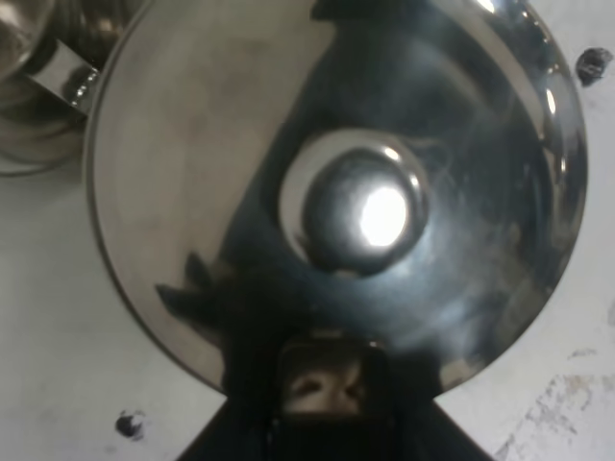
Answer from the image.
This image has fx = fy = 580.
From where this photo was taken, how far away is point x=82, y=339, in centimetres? I'd say 19.0 cm.
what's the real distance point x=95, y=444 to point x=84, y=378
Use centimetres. 2.1 cm
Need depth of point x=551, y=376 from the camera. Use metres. The camera is 0.185 m from point x=551, y=376.
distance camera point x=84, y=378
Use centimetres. Somewhere near 19.0 cm.
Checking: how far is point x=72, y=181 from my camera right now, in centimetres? I'd say 18.9 cm.
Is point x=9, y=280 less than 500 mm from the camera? yes
